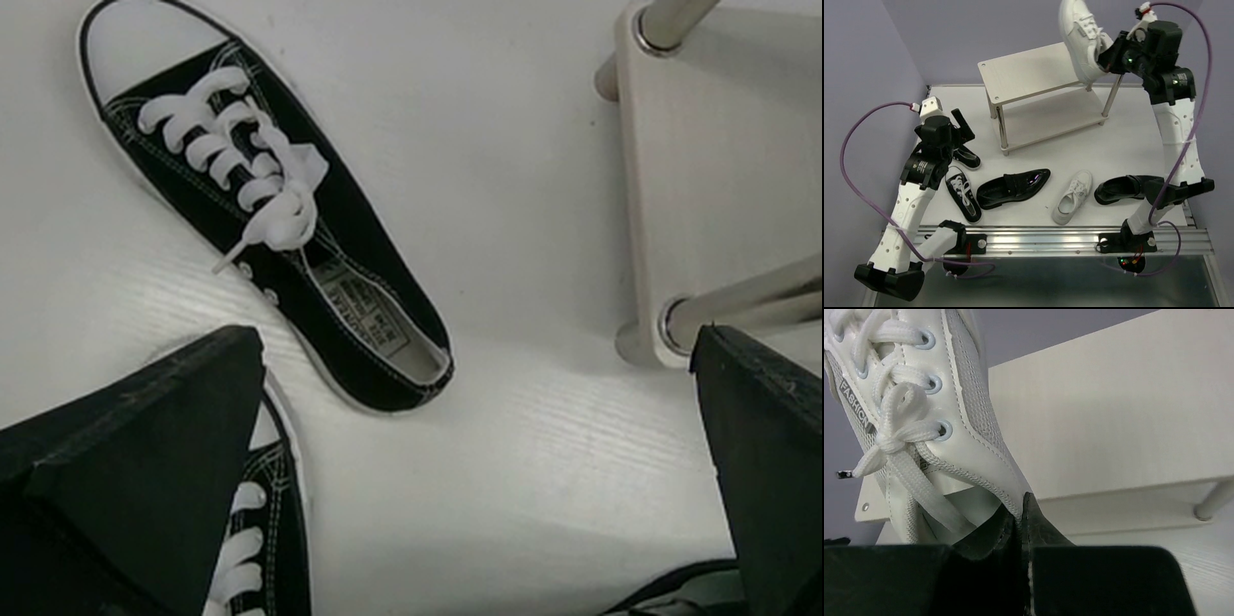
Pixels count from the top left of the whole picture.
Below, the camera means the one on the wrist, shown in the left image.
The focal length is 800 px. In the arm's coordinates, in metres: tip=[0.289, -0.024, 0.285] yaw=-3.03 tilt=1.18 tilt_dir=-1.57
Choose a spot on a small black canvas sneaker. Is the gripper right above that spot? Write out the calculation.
Small black canvas sneaker: at (259, 223)
Spot straight below the gripper: (359, 429)
Offset right in the image ~ -0.052 m
Offset up in the image ~ 0.076 m
Image right, in the arm's axes = (cos(yaw), sin(yaw)) = (cos(-3.03), sin(-3.03)) = (-0.994, -0.111)
Image up, in the arm's axes = (-sin(yaw), cos(yaw)) = (0.111, -0.994)
Move = offset right * image right + offset up * image up = -0.052 * (-0.994, -0.111) + 0.076 * (0.111, -0.994) = (0.060, -0.070) m
New position = tip + move = (0.289, -0.024) + (0.060, -0.070) = (0.349, -0.094) m
Length of the move = sqrt(0.060**2 + (-0.070)**2) = 0.092 m
Lined up (within 0.02 m)? 0.092 >= 0.02, so no
